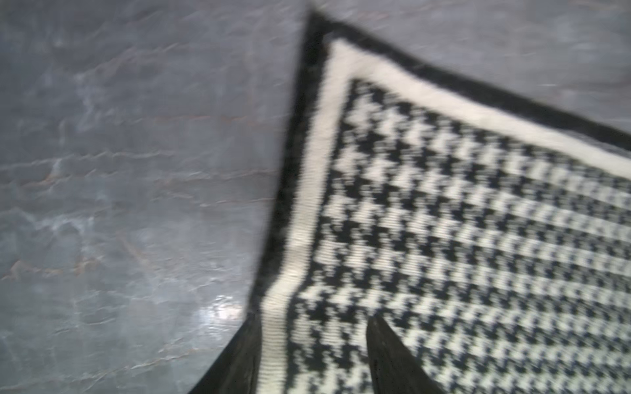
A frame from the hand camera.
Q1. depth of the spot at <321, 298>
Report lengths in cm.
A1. 15.7cm

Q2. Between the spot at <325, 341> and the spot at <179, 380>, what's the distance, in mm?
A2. 100mm

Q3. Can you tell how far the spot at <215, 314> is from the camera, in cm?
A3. 14.5cm

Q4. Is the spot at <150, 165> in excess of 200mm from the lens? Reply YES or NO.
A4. NO

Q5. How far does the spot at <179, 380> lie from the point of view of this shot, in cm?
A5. 14.6cm

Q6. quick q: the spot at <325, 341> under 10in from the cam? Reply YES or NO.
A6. YES

